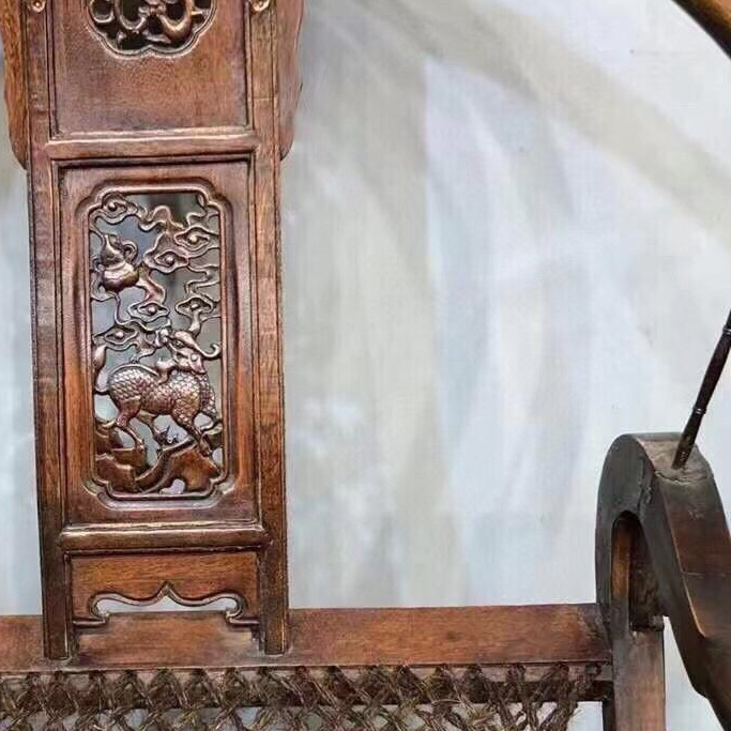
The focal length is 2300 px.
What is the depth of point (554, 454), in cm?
171.7
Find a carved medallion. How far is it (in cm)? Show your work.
Location: (156, 339)
Endpoints: (153, 188), (160, 497)
Size in the image = √((160 − 153)² + (497 − 188)²) = 309 px
Actual size ≈ 19.5 cm
Distance from the camera = focal length × actual size ÷ size in the image = 2300 × 19.5 ÷ 309 = 145.1 cm
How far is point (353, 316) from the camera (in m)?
1.695
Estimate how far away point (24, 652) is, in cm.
149.0
